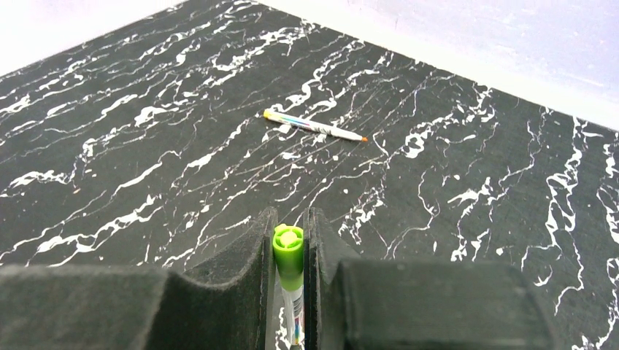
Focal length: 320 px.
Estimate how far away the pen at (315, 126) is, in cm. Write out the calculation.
Actual size: about 13.5 cm
Endpoints: (263, 113), (367, 139)
Size in the image = sqrt((367 - 263)^2 + (139 - 113)^2) = 107 px
Distance from the camera = focal length * actual size / size in the image = 320 * 13.5 / 107 = 40.4 cm
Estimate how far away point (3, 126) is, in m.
0.405
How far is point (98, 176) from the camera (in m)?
0.351
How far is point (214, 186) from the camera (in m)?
0.341
